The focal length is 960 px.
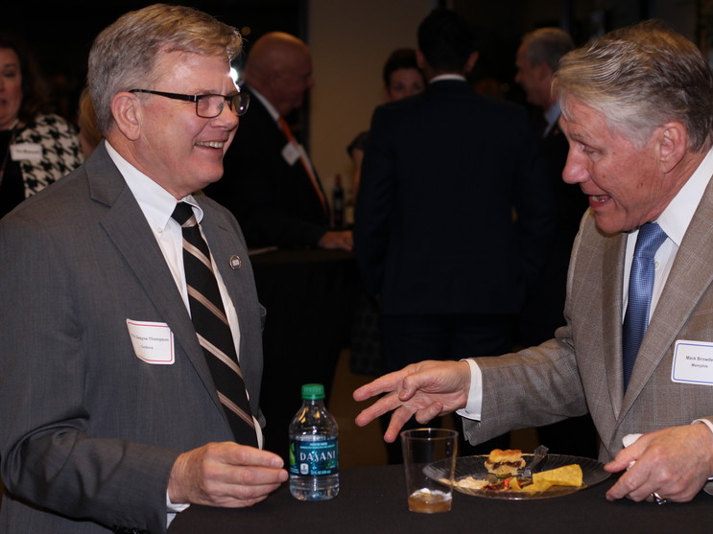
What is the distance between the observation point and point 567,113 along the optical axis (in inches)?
84.4

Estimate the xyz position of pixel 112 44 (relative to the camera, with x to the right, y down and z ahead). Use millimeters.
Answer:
(-528, -482, 2088)

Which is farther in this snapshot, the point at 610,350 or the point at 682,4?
the point at 682,4

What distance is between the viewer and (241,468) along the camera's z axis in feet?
5.43

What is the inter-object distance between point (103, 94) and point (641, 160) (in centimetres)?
119

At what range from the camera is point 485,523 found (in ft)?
5.24

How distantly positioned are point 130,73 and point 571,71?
960mm

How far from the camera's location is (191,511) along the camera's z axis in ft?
5.54

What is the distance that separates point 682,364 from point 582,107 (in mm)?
593

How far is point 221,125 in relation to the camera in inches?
86.9

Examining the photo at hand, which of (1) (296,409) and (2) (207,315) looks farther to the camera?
(1) (296,409)

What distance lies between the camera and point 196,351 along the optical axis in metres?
1.99

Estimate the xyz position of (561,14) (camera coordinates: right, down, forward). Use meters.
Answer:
(2.10, -2.58, 9.80)

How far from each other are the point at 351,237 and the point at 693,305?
2.87 meters

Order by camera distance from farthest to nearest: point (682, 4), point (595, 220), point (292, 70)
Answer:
point (682, 4) → point (292, 70) → point (595, 220)

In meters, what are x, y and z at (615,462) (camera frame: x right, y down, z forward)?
(0.46, 0.35, 1.69)

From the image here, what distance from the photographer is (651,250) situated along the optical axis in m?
2.14

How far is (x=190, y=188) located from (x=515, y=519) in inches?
42.0

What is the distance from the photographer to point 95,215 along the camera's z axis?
2.00 m

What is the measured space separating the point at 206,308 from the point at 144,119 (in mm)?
439

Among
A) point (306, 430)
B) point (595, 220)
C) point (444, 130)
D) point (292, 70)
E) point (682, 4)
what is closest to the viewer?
point (306, 430)

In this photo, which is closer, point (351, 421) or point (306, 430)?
point (306, 430)

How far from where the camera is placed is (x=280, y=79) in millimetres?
5092
